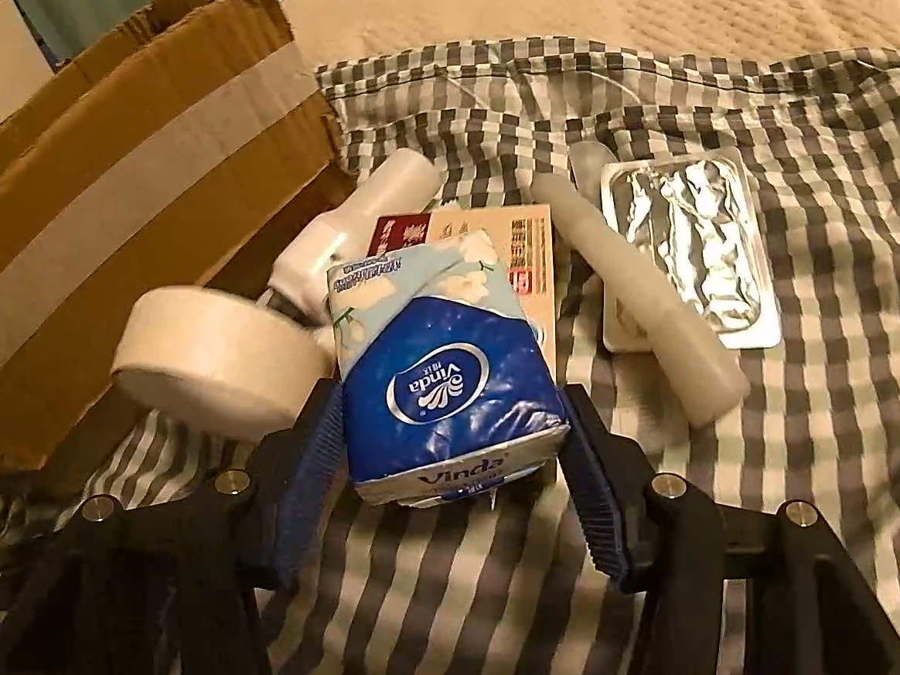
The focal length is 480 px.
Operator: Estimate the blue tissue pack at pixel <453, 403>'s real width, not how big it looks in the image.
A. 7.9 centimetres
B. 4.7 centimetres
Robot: B
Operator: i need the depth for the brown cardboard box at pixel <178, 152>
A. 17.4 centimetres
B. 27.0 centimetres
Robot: A
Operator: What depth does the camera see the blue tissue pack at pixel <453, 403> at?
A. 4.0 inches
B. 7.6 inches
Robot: A
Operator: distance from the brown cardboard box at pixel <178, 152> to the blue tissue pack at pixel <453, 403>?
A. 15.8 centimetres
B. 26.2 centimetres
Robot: A
